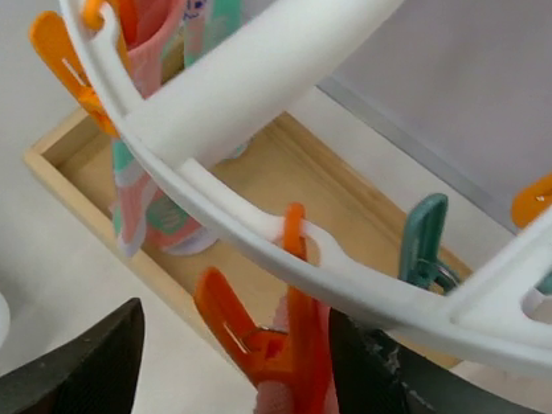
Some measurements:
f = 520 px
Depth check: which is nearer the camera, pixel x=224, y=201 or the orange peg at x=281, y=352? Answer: Pixel x=224, y=201 is the nearer one.
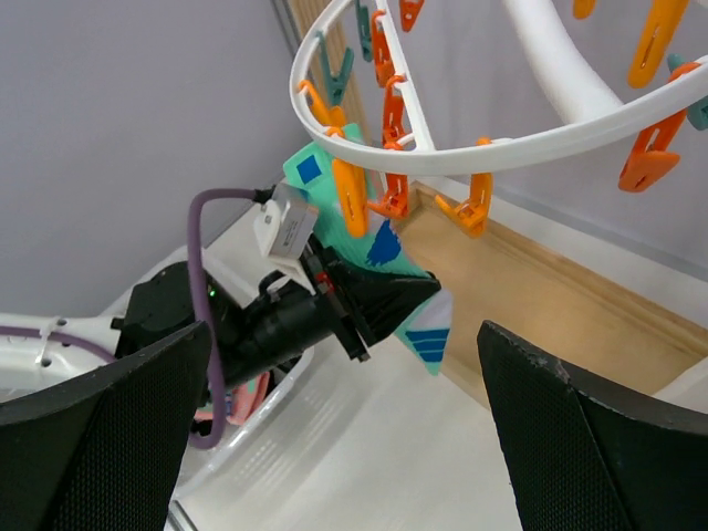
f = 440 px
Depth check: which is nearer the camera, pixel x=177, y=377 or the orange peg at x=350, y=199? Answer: Pixel x=177, y=377 is the nearer one.
